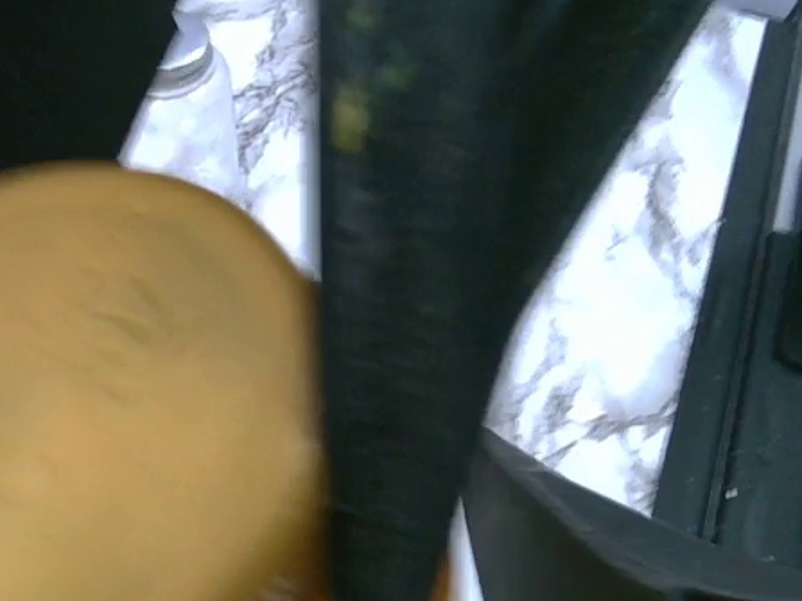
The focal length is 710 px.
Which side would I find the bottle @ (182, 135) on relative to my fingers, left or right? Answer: left
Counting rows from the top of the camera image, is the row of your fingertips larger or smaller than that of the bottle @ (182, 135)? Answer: larger
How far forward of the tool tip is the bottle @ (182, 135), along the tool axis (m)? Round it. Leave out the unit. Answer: 0.36
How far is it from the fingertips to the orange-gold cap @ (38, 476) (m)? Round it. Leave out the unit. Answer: 0.11
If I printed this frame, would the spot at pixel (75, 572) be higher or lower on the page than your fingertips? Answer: lower
